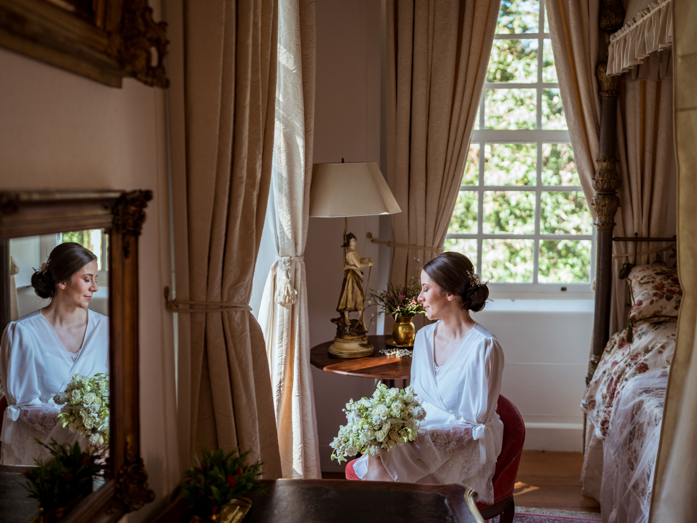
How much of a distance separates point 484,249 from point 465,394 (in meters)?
1.78

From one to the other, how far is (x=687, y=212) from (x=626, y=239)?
1.93 meters

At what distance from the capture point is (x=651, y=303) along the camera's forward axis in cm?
301

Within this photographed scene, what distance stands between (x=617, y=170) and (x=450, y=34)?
4.16ft

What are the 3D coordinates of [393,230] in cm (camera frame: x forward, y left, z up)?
(356, -28, 19)

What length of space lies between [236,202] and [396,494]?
2.85 ft

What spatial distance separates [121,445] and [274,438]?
78cm

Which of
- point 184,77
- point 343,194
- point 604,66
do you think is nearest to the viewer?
point 184,77

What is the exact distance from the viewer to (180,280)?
4.91 ft

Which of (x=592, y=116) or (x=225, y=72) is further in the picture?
(x=592, y=116)

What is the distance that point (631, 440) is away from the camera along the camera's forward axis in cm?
254

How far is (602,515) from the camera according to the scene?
9.23ft

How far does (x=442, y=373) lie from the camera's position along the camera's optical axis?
2.40 meters

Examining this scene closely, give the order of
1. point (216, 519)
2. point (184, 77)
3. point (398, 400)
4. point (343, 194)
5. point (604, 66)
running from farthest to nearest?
point (604, 66), point (343, 194), point (398, 400), point (184, 77), point (216, 519)

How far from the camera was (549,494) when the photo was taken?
3.21 metres

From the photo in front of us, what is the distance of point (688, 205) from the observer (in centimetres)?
157

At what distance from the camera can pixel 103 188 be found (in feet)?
3.65

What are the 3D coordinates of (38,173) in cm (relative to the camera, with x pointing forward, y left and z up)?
(91, 48, 14)

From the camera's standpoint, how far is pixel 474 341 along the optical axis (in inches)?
91.3

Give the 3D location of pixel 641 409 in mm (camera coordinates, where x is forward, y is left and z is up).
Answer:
(2496, -1276, -646)

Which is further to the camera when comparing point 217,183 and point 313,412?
point 313,412

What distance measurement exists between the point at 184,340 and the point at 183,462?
34cm

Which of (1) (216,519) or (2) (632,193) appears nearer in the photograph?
(1) (216,519)
